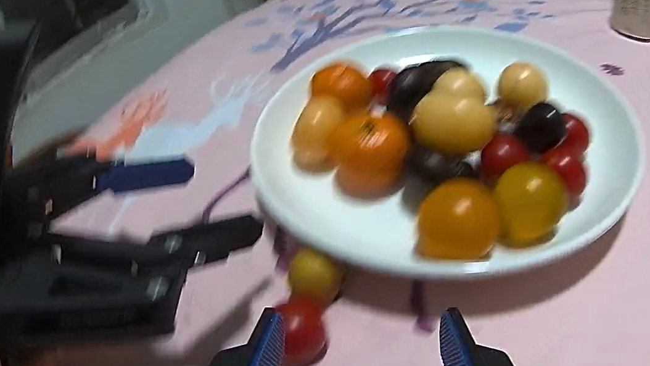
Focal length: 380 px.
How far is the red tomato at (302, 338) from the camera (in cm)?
17.1
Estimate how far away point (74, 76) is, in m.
0.966
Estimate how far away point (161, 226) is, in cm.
25.1
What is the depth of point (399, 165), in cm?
20.9
